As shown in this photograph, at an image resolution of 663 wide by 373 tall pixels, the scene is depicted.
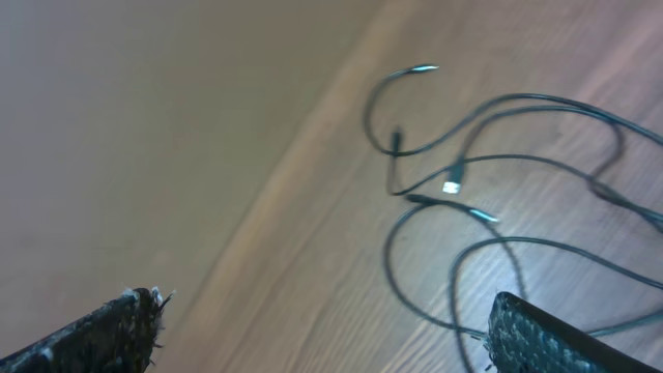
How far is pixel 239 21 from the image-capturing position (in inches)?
18.88

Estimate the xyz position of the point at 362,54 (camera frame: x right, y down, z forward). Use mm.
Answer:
(58, -227, 583)

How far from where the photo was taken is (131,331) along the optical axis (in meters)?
0.080

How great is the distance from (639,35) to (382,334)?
430 millimetres

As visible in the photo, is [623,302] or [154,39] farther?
[154,39]

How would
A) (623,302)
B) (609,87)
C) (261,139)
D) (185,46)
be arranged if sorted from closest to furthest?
1. (623,302)
2. (609,87)
3. (185,46)
4. (261,139)

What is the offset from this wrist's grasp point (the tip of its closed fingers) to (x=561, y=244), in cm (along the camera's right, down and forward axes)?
(23.4, 2.4, 23.9)

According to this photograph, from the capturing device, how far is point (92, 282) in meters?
0.535

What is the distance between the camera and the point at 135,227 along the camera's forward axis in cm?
53.4

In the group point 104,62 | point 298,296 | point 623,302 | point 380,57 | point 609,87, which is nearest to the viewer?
point 623,302

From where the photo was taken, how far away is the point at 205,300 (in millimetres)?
656

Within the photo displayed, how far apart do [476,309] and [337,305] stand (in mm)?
186

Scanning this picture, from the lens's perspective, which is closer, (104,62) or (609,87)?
(609,87)

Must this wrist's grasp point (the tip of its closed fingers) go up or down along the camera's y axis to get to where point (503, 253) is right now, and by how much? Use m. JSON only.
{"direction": "down", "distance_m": 0.040}

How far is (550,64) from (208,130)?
1.550 ft

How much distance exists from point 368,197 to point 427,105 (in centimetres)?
15.5

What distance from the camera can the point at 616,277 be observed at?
302 millimetres

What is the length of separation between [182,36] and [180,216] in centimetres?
28.6

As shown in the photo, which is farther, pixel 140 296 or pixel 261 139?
pixel 261 139

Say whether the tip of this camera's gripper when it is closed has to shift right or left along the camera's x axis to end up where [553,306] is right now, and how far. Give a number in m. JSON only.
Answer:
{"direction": "right", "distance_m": 0.220}

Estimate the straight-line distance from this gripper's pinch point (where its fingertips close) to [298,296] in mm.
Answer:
447

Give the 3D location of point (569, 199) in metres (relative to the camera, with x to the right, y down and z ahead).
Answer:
(0.246, 0.015, 0.341)

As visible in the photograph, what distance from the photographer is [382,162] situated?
49.3cm

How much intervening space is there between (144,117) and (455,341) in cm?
48.8

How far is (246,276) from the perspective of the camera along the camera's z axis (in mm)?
604

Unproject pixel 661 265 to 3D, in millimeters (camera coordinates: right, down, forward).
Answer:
(287, 70, 288)

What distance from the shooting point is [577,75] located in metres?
0.367
